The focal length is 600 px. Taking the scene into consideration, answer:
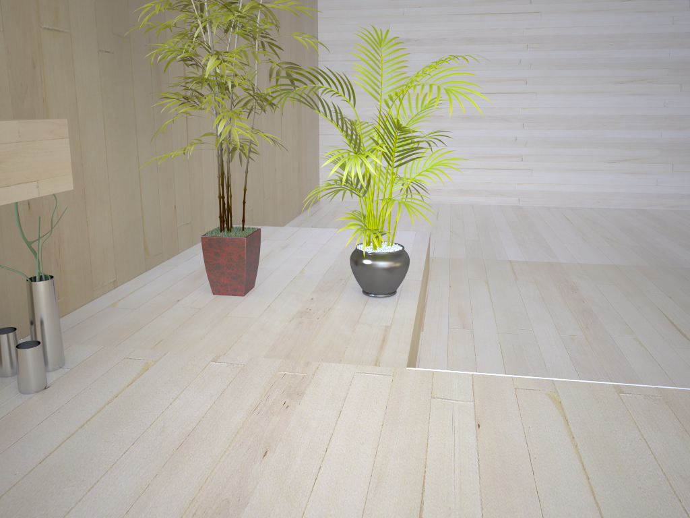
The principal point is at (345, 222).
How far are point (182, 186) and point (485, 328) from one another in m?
1.80

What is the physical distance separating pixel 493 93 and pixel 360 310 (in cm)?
453

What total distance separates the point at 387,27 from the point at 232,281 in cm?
457

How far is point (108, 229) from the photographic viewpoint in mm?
2617

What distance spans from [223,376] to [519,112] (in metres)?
5.26

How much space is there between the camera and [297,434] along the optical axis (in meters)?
1.49

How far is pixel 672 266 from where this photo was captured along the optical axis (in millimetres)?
4037

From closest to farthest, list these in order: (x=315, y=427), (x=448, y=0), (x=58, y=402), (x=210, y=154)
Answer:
(x=315, y=427), (x=58, y=402), (x=210, y=154), (x=448, y=0)

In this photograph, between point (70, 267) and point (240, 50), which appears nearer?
point (70, 267)

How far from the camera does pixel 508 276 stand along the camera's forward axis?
150 inches

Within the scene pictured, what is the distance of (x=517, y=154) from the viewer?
251 inches

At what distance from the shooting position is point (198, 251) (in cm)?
335

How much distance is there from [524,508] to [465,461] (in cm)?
19

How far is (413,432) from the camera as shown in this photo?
4.93 ft

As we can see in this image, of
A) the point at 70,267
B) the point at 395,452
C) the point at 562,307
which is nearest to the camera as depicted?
the point at 395,452

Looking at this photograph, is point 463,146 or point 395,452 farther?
point 463,146

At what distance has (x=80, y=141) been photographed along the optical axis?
2.40m

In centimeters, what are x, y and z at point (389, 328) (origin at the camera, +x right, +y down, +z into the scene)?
(17, 39, 220)

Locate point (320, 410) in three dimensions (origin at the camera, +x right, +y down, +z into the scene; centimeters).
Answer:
(-7, 50, 161)

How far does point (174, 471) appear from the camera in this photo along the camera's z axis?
134 cm

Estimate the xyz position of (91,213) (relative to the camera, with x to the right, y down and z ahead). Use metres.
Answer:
(-1.06, -0.04, 2.50)

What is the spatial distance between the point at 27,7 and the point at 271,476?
1.79m

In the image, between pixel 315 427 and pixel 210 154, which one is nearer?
pixel 315 427
